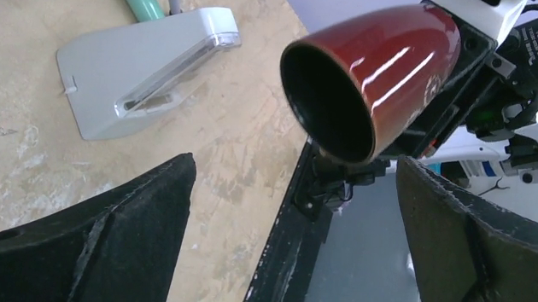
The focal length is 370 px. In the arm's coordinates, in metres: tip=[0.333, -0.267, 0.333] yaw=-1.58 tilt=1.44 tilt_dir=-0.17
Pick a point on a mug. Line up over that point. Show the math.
Mug: pixel (365, 71)
Where the gripper would land: (18, 237)
Offset right in the picture ≈ 0.005 m
Offset up in the picture ≈ 0.032 m
Picture right, in the arm's axes = (cos(yaw), sin(yaw)) = (cos(-1.58), sin(-1.58)) = (-0.009, -1.000)
Picture up, in the arm's axes = (-sin(yaw), cos(yaw)) = (1.000, -0.009)
Move = offset right × picture right + offset up × picture up = 0.005 × (-0.009, -1.000) + 0.032 × (1.000, -0.009) = (0.032, -0.005) m
Goal = tip + move = (0.333, -0.267) + (0.032, -0.005) = (0.365, -0.272) m
Length of the move = √(0.032² + (-0.005)²) = 0.032 m
Lined up before moving (within 0.02 m)? 0.032 ≥ 0.02, so no
